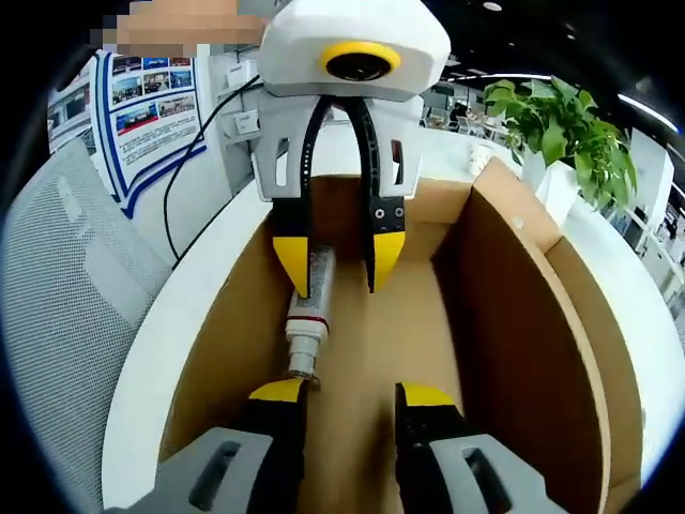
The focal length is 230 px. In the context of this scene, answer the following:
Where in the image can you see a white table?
(161, 364)

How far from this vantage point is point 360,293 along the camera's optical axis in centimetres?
19.8

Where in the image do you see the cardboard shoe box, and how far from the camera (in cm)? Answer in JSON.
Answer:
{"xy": [514, 321], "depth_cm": 10.7}

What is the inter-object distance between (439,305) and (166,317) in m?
0.276

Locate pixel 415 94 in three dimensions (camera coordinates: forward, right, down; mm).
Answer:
(84, 33, -93)

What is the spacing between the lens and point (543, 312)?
0.272 feet

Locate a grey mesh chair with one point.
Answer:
[64, 311]

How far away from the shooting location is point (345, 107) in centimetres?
11.0

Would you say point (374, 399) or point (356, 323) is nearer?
point (374, 399)

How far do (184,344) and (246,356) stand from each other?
0.116 meters

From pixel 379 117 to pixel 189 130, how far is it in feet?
6.727

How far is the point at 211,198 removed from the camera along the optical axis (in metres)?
1.731

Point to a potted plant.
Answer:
(557,129)

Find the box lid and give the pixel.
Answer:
[605, 332]

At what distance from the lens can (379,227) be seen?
0.135 metres

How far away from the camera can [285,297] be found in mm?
160

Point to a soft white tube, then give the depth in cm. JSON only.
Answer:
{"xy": [311, 300], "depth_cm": 15.9}

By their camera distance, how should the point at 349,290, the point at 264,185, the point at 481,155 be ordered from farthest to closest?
the point at 481,155
the point at 349,290
the point at 264,185

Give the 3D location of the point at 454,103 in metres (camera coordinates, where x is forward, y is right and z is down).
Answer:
(4.010, 2.582, -4.369)

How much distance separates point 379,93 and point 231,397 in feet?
0.549

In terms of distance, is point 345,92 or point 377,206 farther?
point 377,206

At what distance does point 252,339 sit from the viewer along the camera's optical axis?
0.366 feet

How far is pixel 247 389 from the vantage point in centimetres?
10.1
